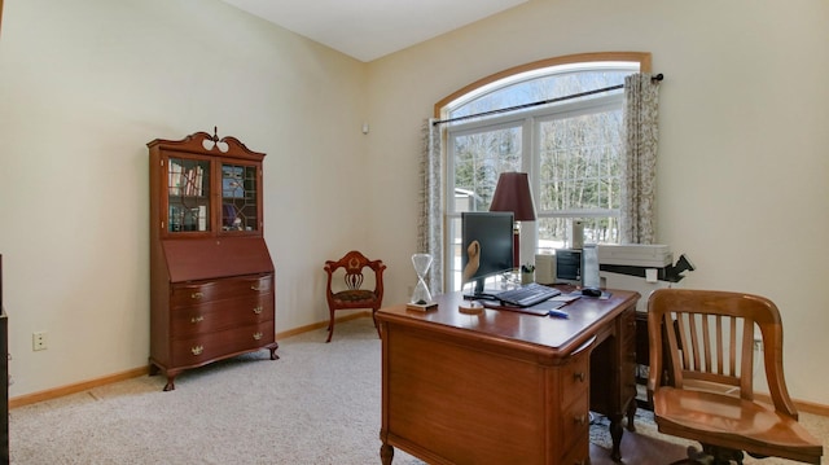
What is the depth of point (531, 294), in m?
1.995
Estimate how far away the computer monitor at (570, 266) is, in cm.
250.0
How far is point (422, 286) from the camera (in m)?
1.821
